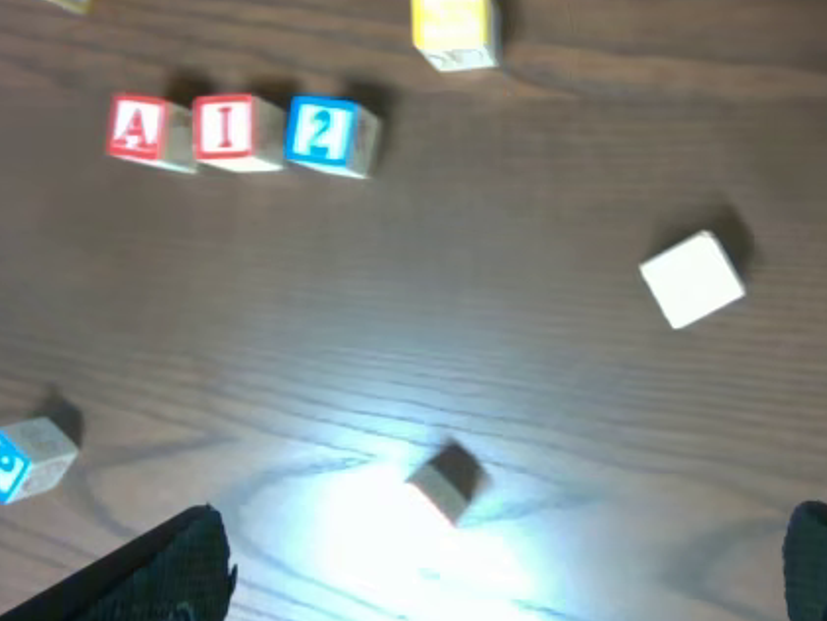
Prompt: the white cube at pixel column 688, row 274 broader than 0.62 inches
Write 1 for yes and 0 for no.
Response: 1

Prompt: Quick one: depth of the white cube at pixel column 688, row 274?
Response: 10.1 inches

